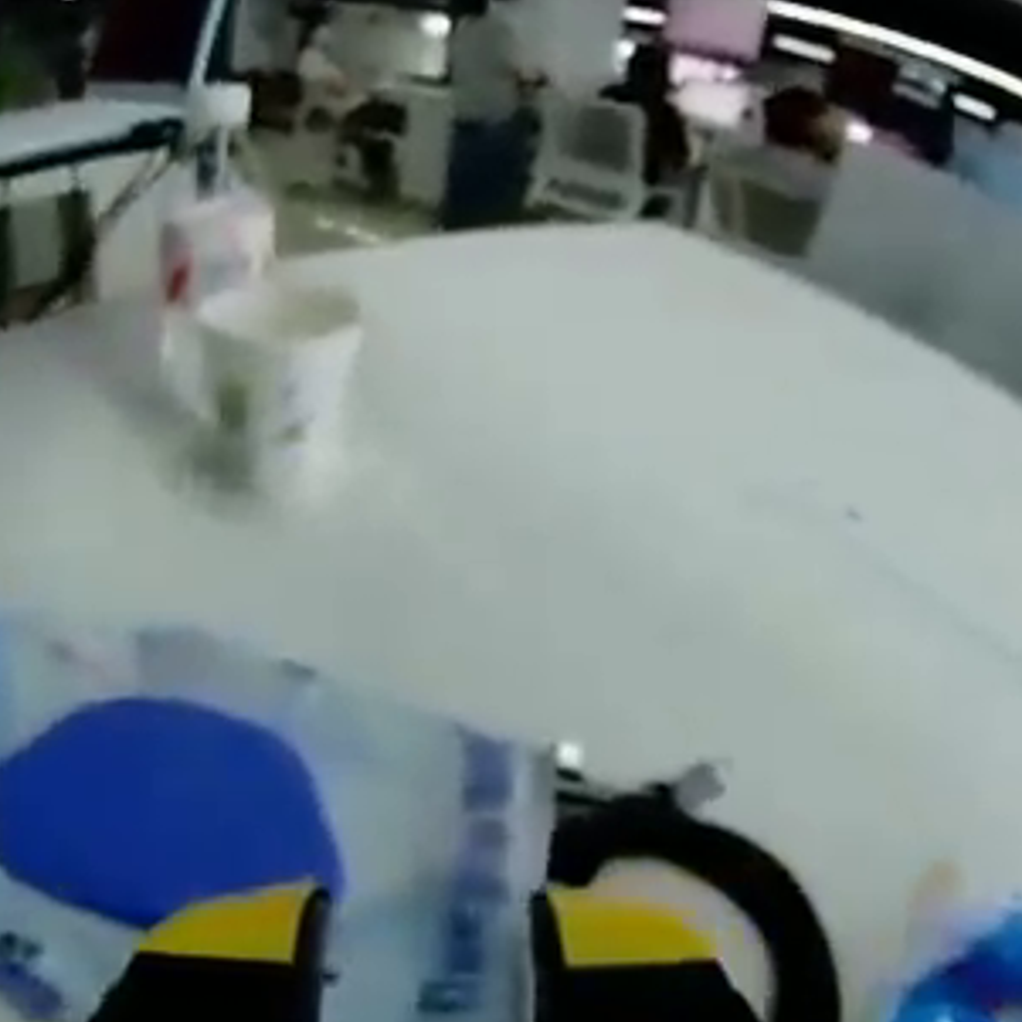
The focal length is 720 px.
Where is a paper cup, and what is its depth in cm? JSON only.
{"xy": [283, 344], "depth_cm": 27.0}
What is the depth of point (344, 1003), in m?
0.153
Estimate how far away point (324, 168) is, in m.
4.112
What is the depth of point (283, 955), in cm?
8.6
